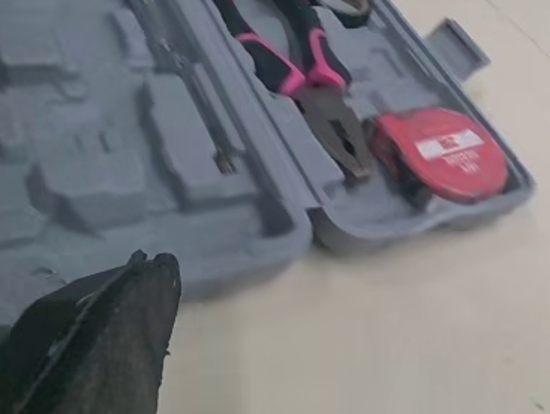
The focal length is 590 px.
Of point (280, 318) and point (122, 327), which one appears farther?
point (280, 318)

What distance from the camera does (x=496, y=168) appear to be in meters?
0.29

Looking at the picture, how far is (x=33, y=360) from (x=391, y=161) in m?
0.23

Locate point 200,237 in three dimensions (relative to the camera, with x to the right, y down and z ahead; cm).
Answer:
(-2.8, 1.2, 22.7)

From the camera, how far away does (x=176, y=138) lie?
249mm

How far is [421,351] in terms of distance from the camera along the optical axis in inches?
9.24

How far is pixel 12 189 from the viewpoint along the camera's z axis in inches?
8.48

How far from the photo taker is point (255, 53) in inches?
11.57

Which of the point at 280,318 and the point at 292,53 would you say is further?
the point at 292,53

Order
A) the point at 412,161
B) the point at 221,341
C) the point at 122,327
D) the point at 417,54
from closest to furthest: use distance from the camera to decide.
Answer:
the point at 122,327, the point at 221,341, the point at 412,161, the point at 417,54

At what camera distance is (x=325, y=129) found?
0.900 ft

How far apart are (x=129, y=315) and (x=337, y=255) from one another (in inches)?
6.92

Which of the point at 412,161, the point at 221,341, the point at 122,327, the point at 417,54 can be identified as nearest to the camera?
the point at 122,327

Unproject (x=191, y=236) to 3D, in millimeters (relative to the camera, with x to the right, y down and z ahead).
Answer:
(-31, 11, 226)

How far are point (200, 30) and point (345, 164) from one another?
0.10 metres

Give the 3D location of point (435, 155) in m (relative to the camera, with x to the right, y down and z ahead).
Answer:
(0.077, -0.025, 0.279)

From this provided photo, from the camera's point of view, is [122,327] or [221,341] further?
[221,341]

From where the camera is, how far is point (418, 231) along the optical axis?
25.3 centimetres

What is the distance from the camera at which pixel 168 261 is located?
0.10 metres

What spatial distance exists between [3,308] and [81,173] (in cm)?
6.6

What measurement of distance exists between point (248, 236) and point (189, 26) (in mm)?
118

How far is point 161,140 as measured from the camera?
0.24 meters

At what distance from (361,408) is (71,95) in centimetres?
16.9
